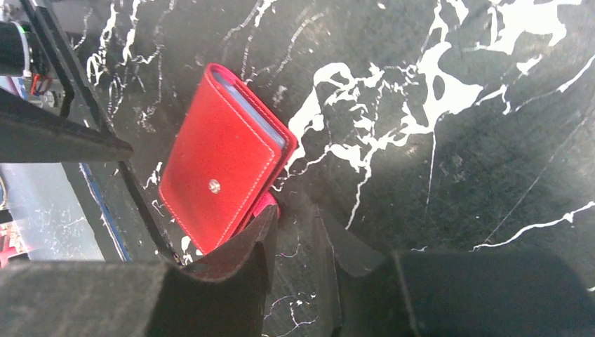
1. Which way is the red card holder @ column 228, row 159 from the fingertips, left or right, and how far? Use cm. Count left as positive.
3.7
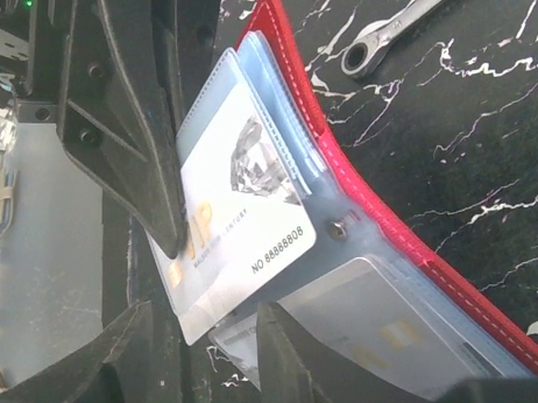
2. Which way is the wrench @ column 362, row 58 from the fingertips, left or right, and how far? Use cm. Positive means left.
-9.0
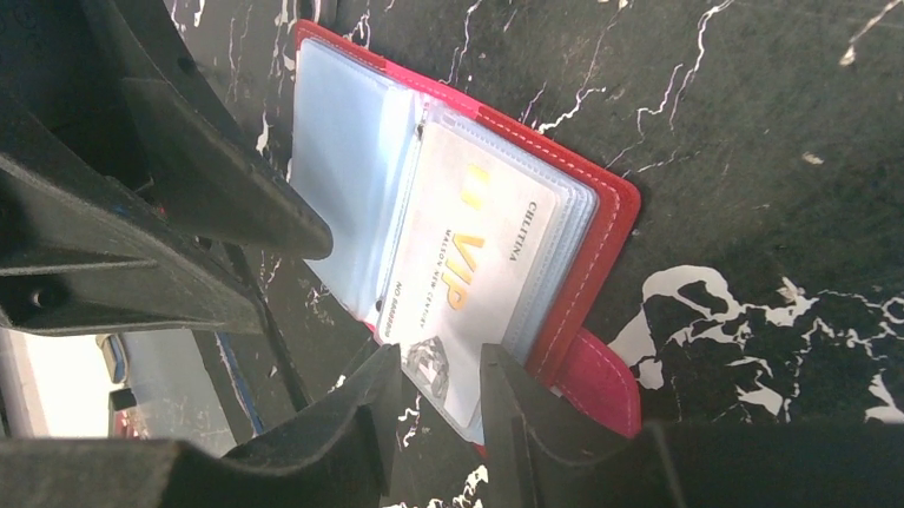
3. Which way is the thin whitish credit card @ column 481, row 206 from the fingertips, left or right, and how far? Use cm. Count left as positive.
-1.2
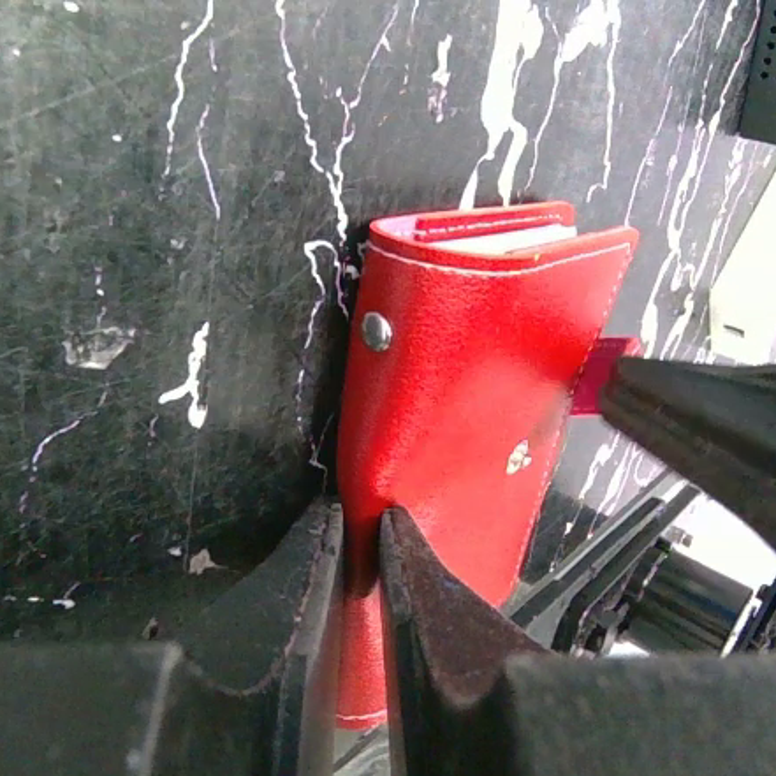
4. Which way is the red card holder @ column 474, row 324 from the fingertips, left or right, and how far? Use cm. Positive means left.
-2.0
